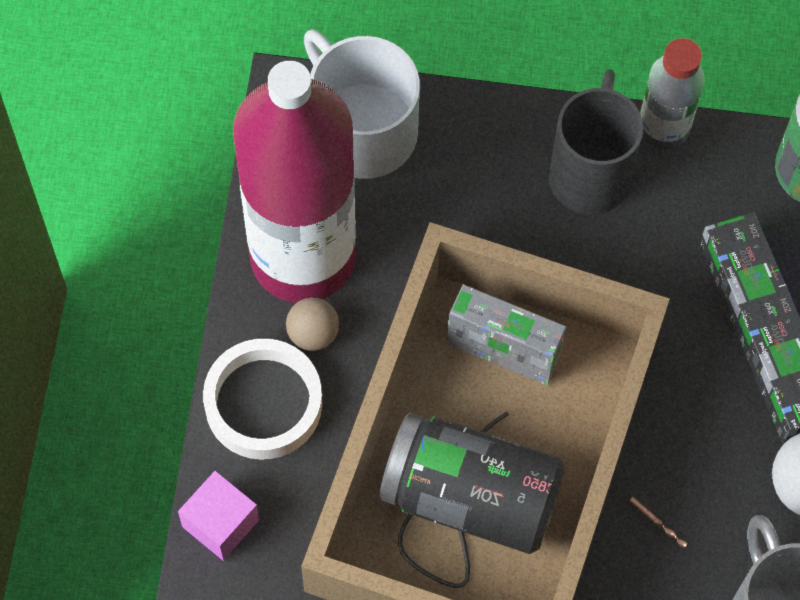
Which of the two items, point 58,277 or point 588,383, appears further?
point 58,277

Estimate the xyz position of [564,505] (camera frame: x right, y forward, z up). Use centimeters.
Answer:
(13.1, 176.8, -16.3)

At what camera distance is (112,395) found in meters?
2.490

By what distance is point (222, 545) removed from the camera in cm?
171.8

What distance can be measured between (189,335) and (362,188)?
0.689 meters

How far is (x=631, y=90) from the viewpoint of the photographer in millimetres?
2639

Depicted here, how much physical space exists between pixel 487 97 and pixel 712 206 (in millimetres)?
213

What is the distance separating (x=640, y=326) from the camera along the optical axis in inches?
70.58

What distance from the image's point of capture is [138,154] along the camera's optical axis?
260.1 centimetres

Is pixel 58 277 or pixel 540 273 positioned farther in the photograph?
pixel 58 277

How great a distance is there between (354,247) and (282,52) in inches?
34.65

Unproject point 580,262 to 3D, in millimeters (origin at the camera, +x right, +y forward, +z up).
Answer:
(150, 1850, 31)

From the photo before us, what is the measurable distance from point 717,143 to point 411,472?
16.53 inches

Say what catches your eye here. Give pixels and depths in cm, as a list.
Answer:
- bottle (297, 184): 162.0 cm

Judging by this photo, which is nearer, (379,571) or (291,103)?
(291,103)

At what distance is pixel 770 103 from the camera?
2634mm

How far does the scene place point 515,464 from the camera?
5.567 ft

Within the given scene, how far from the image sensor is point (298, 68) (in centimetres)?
156.5
